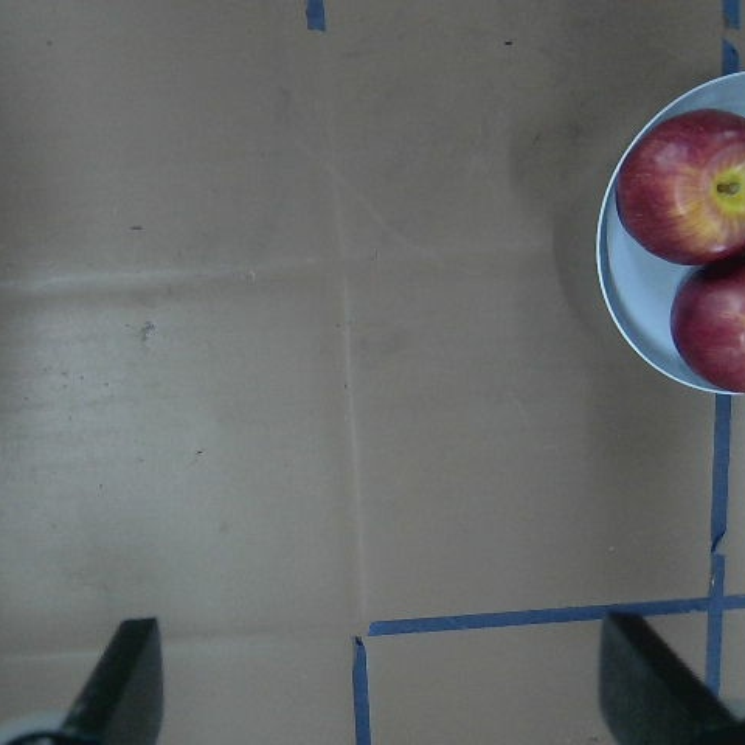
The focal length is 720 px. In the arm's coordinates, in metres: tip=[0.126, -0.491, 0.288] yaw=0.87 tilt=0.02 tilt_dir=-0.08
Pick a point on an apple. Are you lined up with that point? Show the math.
Apple: at (700, 185)
Where the gripper would land: (341, 413)
Error right in the image ~ 0.177 m
Error up in the image ~ 0.122 m
Image right, in the arm's axes = (cos(yaw), sin(yaw)) = (cos(0.87), sin(0.87)) = (0.645, 0.764)
Image up, in the arm's axes = (-sin(yaw), cos(yaw)) = (-0.764, 0.645)
Move = error right * image right + error up * image up = 0.177 * (0.645, 0.764) + 0.122 * (-0.764, 0.645) = (0.021, 0.214) m
Goal = tip + move = (0.126, -0.491) + (0.021, 0.214) = (0.147, -0.277) m
Distance to move = sqrt(0.021**2 + 0.214**2) = 0.215 m
Lined up (within 0.02 m)? 0.215 >= 0.02, so no
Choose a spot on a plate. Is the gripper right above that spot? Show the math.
Plate: at (638, 283)
Where the gripper would land: (341, 413)
Error right in the image ~ 0.176 m
Error up in the image ~ 0.075 m
Image right, in the arm's axes = (cos(yaw), sin(yaw)) = (cos(0.87), sin(0.87)) = (0.645, 0.764)
Image up, in the arm's axes = (-sin(yaw), cos(yaw)) = (-0.764, 0.645)
Move = error right * image right + error up * image up = 0.176 * (0.645, 0.764) + 0.075 * (-0.764, 0.645) = (0.056, 0.183) m
Goal = tip + move = (0.126, -0.491) + (0.056, 0.183) = (0.182, -0.308) m
Distance to move = sqrt(0.056**2 + 0.183**2) = 0.191 m
Lined up (within 0.02 m)? 0.191 >= 0.02, so no
